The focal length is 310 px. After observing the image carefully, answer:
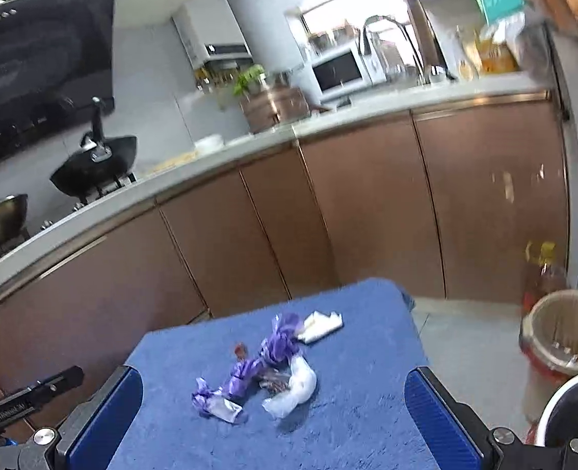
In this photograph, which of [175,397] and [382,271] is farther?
[382,271]

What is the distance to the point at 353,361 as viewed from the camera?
0.397 m

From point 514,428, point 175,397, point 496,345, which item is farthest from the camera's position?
point 496,345

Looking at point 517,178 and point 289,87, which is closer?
point 517,178

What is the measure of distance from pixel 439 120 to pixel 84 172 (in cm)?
103.2

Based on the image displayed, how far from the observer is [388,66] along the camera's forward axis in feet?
4.085

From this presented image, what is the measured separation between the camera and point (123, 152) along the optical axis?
84.9cm

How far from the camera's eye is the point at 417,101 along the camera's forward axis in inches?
31.51

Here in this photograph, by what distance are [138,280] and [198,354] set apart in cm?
26.6

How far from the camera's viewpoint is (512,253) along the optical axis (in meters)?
0.792

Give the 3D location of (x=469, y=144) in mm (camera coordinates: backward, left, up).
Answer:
(-764, -512, 275)

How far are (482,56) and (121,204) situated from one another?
138.2 centimetres

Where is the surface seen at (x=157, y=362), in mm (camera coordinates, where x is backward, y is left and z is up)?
(-549, 263, -248)

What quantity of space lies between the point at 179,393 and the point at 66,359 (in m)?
0.324

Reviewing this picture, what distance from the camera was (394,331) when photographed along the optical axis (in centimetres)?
42.5

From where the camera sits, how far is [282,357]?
0.435 metres

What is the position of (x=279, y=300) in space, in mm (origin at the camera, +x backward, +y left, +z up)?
(-1028, 31, -216)

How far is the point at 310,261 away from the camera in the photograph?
1.155m

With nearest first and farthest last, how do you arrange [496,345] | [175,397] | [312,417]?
1. [312,417]
2. [175,397]
3. [496,345]

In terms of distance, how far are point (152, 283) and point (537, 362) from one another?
2.933 feet

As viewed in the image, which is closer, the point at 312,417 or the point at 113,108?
the point at 312,417

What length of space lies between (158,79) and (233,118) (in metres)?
0.471

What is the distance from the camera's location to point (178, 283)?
0.760 meters
